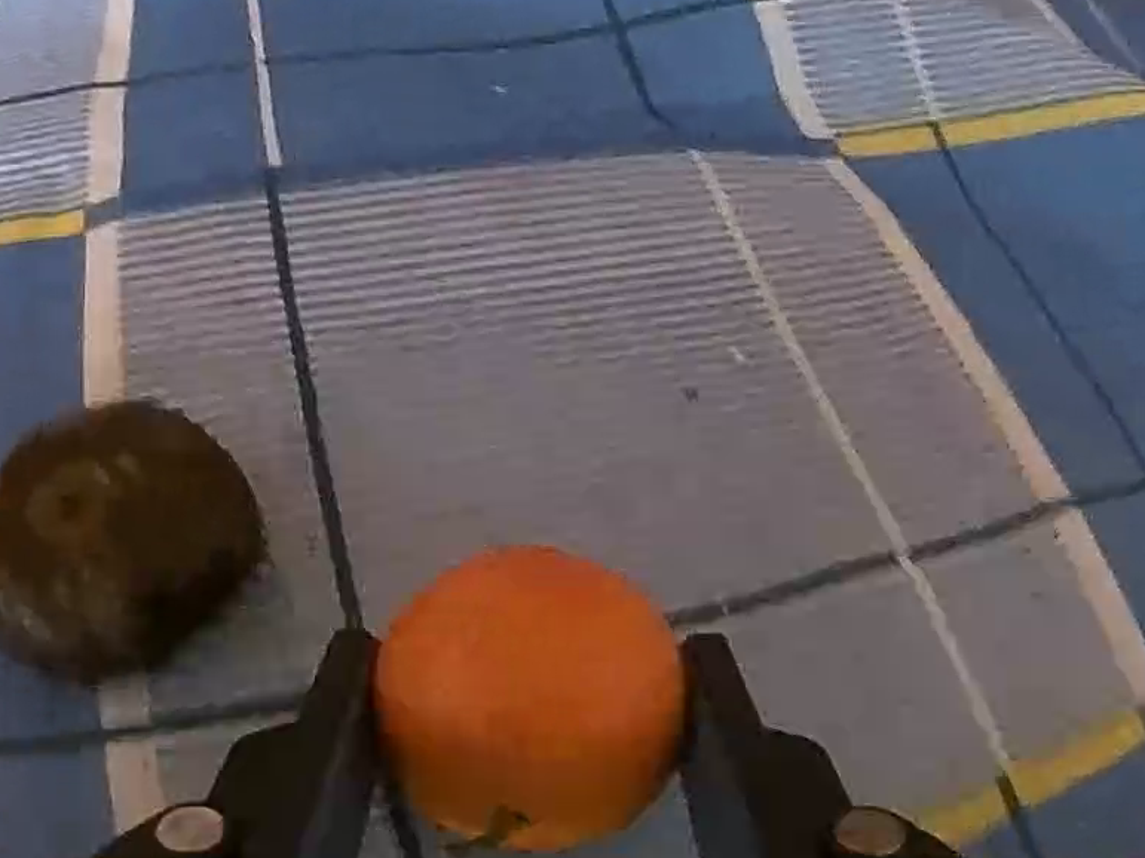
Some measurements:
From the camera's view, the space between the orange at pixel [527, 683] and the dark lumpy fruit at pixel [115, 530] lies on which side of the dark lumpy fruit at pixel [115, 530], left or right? right
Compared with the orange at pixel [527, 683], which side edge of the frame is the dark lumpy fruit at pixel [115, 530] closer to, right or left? left
